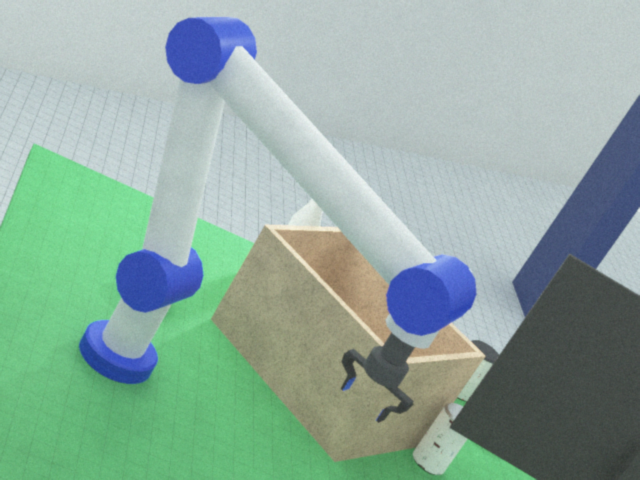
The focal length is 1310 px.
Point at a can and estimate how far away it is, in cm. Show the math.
Position in the image: (440, 442)
Edges: (429, 428), (459, 449)
Apparent size = sqrt((459 - 429)**2 + (449 - 428)**2) = 37 px
Physical size ~ 6.5 cm
Depth = focal length * physical size / apparent size = 1310 * 6.5 / 37 = 230.1 cm
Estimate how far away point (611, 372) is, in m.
2.172
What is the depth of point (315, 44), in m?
5.435
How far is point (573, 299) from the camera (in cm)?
214.2
